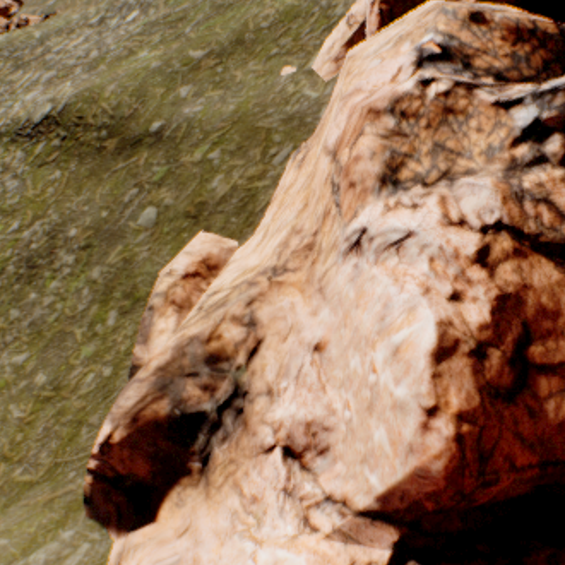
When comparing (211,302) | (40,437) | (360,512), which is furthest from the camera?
(40,437)

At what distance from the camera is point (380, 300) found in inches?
462

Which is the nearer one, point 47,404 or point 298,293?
point 298,293

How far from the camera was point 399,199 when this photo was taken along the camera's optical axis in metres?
13.2

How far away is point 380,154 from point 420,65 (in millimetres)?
2671

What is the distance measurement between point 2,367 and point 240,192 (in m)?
14.4

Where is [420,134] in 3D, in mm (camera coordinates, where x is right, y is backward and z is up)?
(3492, -13337, 3681)

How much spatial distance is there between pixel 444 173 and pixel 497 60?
441 cm

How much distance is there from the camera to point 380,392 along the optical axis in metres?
11.1

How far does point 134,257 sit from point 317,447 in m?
17.1

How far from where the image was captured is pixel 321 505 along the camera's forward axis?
42.0ft

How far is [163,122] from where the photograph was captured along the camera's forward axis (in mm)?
32347

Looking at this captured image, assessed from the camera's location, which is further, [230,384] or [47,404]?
[47,404]

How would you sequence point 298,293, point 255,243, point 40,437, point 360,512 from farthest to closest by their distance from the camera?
point 40,437 > point 255,243 > point 298,293 > point 360,512

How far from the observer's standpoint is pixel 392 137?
13.8 metres

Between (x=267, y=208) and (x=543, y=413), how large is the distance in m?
16.5

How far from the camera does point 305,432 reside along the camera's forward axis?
14.3 meters

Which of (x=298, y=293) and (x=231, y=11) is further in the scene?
(x=231, y=11)

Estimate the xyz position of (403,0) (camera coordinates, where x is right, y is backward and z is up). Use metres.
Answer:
(4.77, -20.84, 10.88)

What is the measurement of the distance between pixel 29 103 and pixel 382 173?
35.8m

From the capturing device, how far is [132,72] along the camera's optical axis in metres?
36.3

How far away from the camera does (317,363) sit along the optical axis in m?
14.4

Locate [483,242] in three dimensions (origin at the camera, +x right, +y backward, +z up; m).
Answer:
(4.40, -11.40, 0.86)
